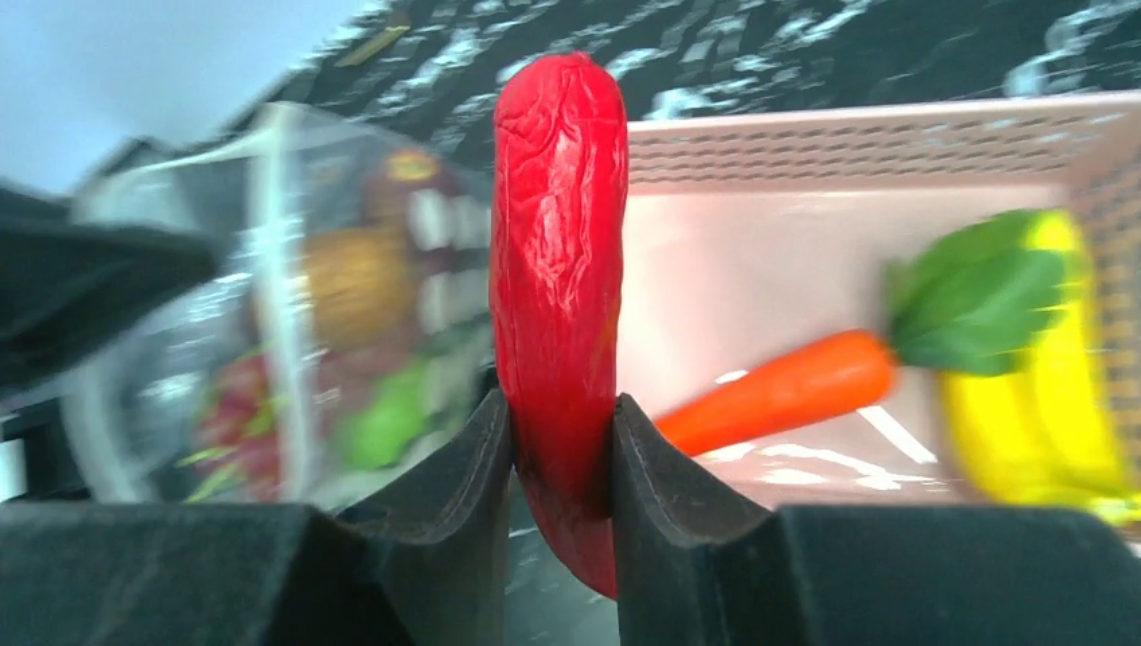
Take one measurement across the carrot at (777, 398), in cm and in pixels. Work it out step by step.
Physical size ≈ 3.9 cm
Opposite edges: (765, 363), (789, 429)
Size in the image = √((789 − 765)² + (429 − 363)²) = 70 px
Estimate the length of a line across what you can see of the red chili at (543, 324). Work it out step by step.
Physical size ≈ 2.6 cm
Opposite edges: (493, 323), (616, 326)
Size in the image = √((616 − 493)² + (326 − 323)²) = 123 px
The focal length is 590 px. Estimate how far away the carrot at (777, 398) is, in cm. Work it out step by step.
Depth = focal length × physical size / size in the image = 590 × 3.9 / 70 = 32.9 cm
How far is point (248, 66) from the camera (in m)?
0.529
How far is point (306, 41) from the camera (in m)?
0.522
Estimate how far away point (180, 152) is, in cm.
54.2
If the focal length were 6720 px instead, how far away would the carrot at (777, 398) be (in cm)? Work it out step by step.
Depth = focal length × physical size / size in the image = 6720 × 3.9 / 70 = 374.4 cm
